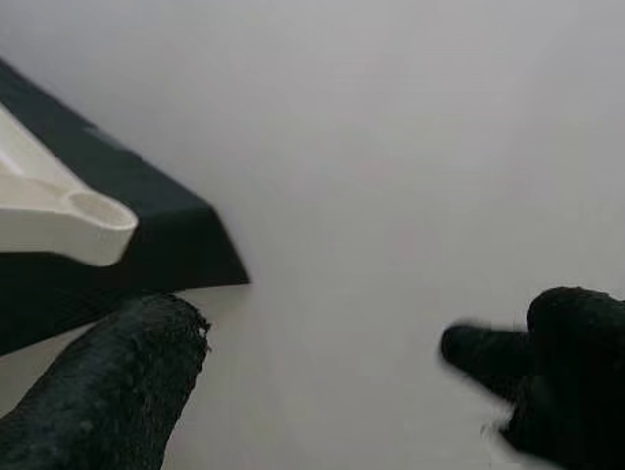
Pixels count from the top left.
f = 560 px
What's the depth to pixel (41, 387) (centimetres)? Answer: 6.7 cm
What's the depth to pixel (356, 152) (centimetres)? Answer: 63.6 cm
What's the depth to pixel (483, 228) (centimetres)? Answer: 60.4 cm
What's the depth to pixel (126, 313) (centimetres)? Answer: 8.5 cm
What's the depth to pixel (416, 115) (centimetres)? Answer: 61.2 cm
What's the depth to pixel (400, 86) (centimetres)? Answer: 61.3 cm
